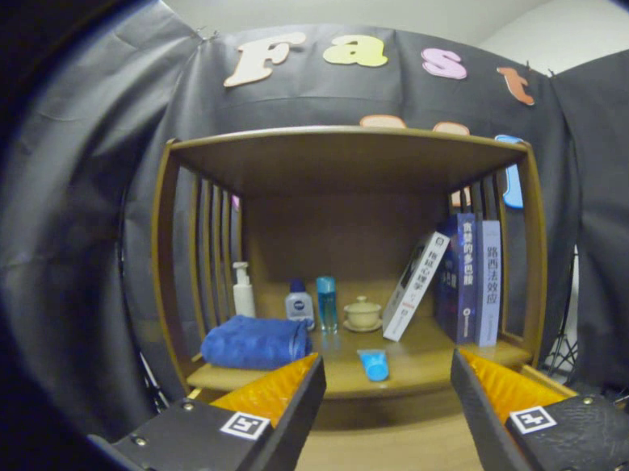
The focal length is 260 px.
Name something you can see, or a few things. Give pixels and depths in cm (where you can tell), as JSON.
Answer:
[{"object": "wooden top board", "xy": [350, 152], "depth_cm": 38.2}, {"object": "small blue tube", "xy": [374, 364], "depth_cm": 30.7}, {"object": "countertop", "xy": [423, 362], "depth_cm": 33.4}, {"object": "white pump bottle", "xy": [242, 289], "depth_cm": 54.1}, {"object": "pale lidded cup", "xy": [362, 314], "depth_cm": 50.5}, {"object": "slim clear blue bottle", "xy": [326, 302]}]

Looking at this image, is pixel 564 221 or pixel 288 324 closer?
pixel 288 324

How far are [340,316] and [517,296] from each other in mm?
597

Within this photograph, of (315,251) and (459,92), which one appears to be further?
(459,92)

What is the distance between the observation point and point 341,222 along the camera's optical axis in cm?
64.1

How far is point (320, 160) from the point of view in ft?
1.36

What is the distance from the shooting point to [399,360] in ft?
1.17

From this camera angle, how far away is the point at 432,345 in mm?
393

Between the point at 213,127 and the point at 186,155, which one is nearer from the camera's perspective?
the point at 186,155

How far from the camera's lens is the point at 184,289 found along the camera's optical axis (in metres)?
0.70

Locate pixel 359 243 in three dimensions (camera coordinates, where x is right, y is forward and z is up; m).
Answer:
(0.108, 0.632, -0.021)

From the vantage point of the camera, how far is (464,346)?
14.15 inches

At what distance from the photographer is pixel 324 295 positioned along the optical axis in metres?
0.54

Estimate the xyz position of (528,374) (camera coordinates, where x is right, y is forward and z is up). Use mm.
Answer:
(298, 239, -238)

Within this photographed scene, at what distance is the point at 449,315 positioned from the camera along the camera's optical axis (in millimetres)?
432

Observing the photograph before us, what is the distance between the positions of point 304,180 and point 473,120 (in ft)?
2.21

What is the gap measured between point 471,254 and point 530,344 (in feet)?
0.68

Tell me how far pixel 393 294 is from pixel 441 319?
0.13 metres
